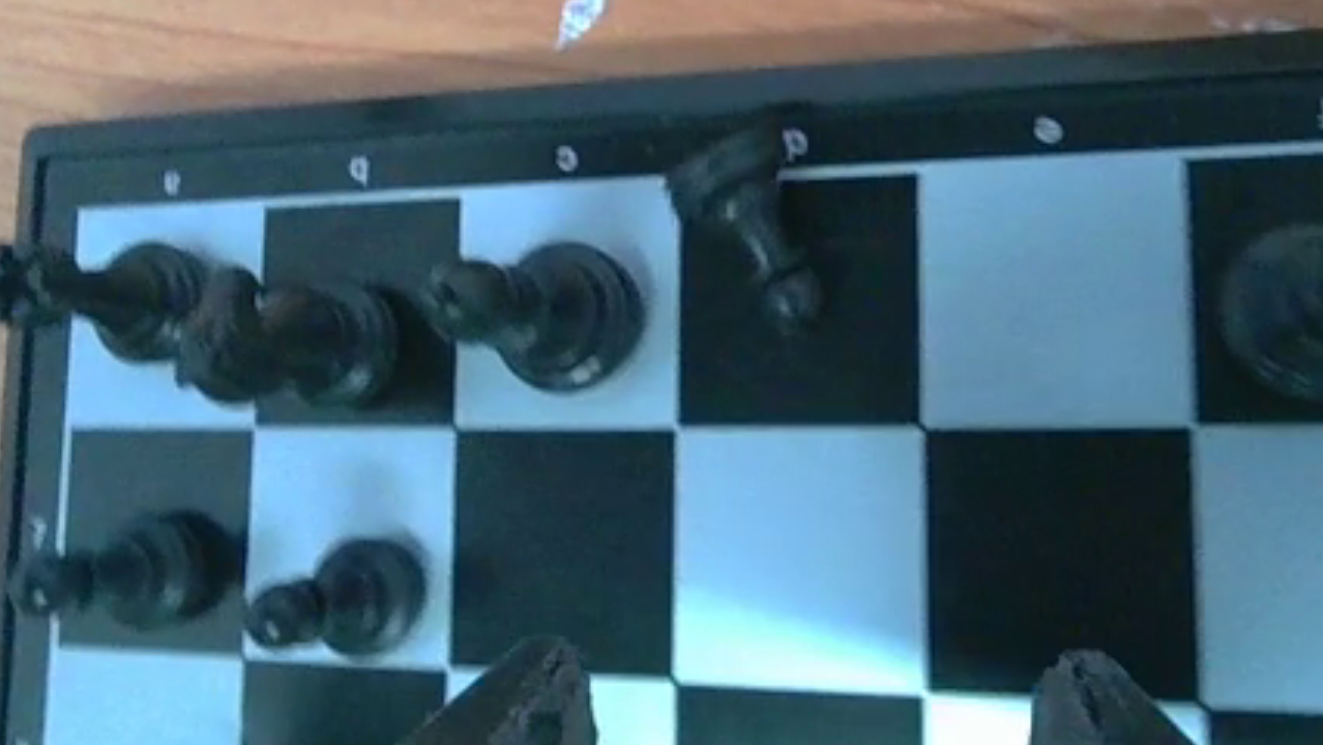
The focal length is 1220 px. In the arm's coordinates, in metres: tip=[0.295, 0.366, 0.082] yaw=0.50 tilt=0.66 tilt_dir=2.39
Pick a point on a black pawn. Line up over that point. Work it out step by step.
Black pawn: at (1321, 302)
Spot straight below the gripper: (931, 611)
Gap right in the image ≈ 0.044 m
Gap up in the image ≈ 0.035 m
Image right, in the arm's axes = (cos(yaw), sin(yaw)) = (cos(0.50), sin(0.50)) = (0.878, 0.479)
Image up, in the arm's axes = (-sin(yaw), cos(yaw)) = (-0.479, 0.878)
Move = gap right × image right + gap up × image up = 0.044 × (0.878, 0.479) + 0.035 × (-0.479, 0.878) = (0.022, 0.052) m
Goal = tip + move = (0.295, 0.366) + (0.022, 0.052) = (0.317, 0.418) m
Length of the move = √(0.022² + 0.052²) = 0.056 m
Lined up before the move (within 0.02 m)? 0.056 ≥ 0.02, so no
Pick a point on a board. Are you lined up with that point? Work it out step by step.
Board: at (818, 550)
Spot straight below the gripper: (931, 611)
Gap right in the image ≈ -0.014 m
Gap up in the image ≈ 0.008 m
Image right, in the arm's axes = (cos(yaw), sin(yaw)) = (cos(0.50), sin(0.50)) = (0.878, 0.479)
Image up, in the arm's axes = (-sin(yaw), cos(yaw)) = (-0.479, 0.878)
Move = gap right × image right + gap up × image up = -0.014 × (0.878, 0.479) + 0.008 × (-0.479, 0.878) = (-0.016, 0.000) m
Goal = tip + move = (0.295, 0.366) + (-0.016, 0.000) = (0.279, 0.366) m
Length of the move = √((-0.016)² + 0.000²) = 0.016 m
Lined up (within 0.02 m)? 0.016 < 0.02, so yes
